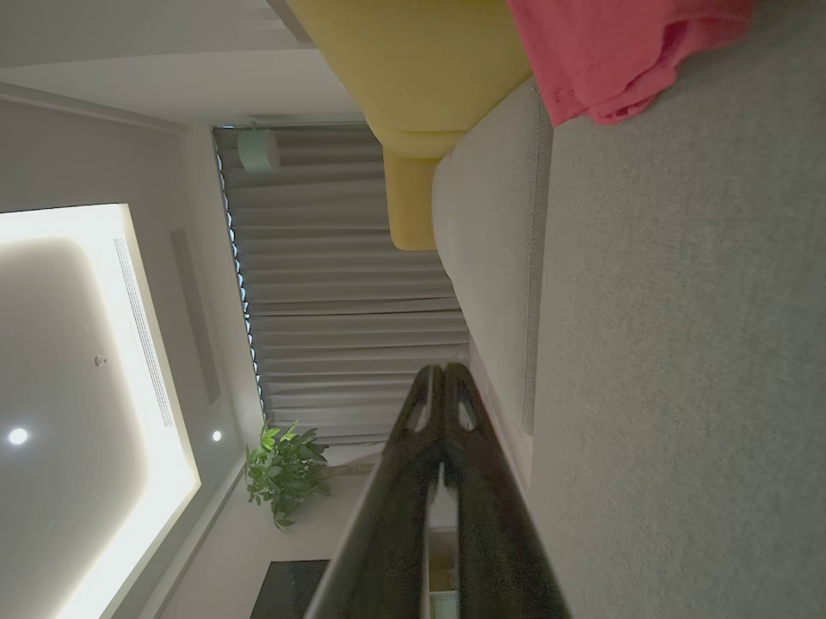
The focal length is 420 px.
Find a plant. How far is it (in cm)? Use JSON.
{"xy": [284, 467], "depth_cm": 334.3}
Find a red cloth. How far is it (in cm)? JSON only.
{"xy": [608, 45], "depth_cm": 17.2}
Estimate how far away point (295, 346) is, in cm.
393.8
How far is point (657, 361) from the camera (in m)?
0.19
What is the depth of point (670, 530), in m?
0.19
